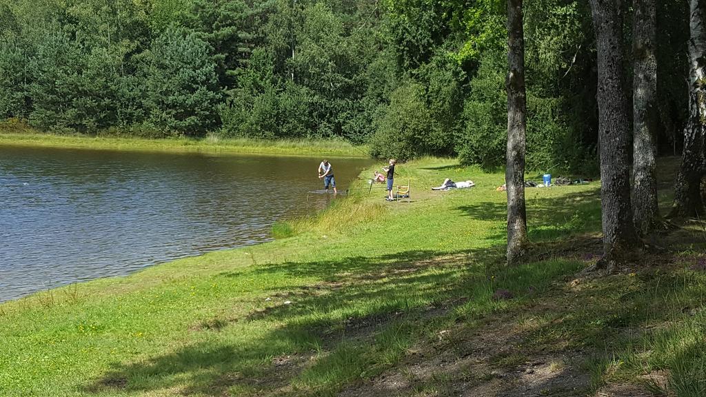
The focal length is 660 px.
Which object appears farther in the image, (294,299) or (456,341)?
(294,299)

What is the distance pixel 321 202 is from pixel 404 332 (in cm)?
2474

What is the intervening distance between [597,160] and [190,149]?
54.3 m

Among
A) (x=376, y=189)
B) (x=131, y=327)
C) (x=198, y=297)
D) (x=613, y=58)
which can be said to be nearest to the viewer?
(x=613, y=58)

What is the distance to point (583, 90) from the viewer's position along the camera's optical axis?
36.1 meters

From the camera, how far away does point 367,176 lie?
43719 mm

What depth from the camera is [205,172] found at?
164 ft

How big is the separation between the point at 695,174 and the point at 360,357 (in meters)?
8.57

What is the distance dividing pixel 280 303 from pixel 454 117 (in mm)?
39691

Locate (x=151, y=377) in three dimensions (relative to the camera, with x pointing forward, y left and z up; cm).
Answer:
(855, 261, -231)

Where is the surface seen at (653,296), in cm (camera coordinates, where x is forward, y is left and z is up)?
(714, -324, -105)

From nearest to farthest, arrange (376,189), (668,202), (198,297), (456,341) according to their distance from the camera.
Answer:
(456,341)
(198,297)
(668,202)
(376,189)

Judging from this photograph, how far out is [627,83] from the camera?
28.0 metres

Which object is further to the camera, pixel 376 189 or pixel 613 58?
pixel 376 189

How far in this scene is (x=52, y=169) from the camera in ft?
157

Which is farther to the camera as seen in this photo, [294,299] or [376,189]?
[376,189]

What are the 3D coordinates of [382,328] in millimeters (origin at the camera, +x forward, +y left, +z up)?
(8930, -405, -1754)

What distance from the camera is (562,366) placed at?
5.84 m

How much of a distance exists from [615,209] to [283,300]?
20.6 ft

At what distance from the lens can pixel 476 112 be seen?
42625 millimetres

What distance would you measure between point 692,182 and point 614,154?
199 inches

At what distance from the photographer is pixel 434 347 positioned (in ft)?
24.0

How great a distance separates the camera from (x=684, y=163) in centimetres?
1283
